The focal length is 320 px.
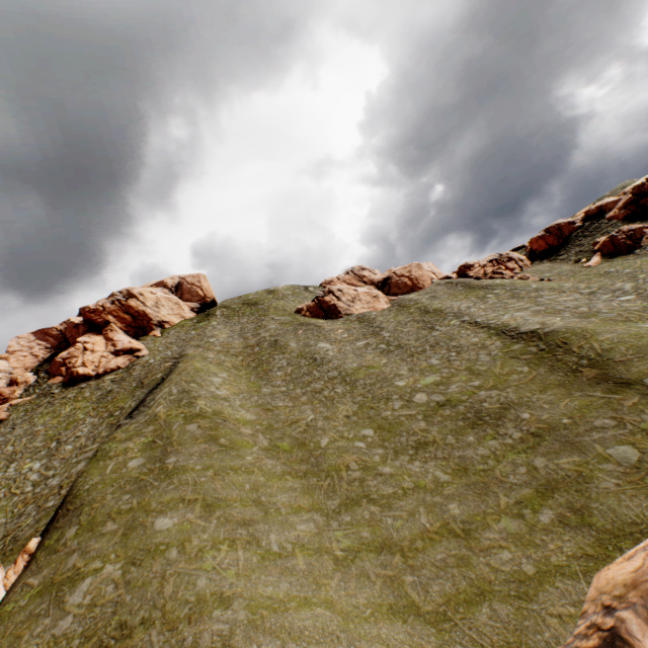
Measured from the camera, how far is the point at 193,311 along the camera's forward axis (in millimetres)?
71312

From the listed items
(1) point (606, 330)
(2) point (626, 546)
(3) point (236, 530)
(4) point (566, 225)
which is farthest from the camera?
(4) point (566, 225)

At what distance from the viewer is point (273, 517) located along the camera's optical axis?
1788 centimetres

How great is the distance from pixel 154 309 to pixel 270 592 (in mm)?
63140

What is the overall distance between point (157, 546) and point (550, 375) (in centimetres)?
2755

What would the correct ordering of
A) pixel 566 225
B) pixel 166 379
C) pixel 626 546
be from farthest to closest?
pixel 566 225, pixel 166 379, pixel 626 546

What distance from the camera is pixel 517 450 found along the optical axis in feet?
63.8

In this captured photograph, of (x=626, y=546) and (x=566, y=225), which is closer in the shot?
(x=626, y=546)

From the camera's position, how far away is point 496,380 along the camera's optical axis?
1035 inches

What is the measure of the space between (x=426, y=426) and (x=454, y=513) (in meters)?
7.64

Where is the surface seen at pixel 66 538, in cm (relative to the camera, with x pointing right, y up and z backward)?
(-1464, -1217, -1841)

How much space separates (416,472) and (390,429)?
4.81 meters

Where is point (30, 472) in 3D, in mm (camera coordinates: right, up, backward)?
(-30929, -15651, -34188)

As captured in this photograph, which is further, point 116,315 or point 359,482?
point 116,315

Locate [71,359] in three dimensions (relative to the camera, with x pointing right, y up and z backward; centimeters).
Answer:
(-4237, -603, -5434)

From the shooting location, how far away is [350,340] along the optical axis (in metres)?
44.7

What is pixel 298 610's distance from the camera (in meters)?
12.4

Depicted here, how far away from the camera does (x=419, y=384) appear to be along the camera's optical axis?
29547 mm

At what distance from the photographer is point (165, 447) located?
24484mm

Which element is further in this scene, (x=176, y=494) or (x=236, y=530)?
(x=176, y=494)

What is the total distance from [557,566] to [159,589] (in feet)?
54.3

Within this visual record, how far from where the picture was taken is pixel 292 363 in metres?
40.1

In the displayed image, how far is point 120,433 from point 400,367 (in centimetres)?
2620
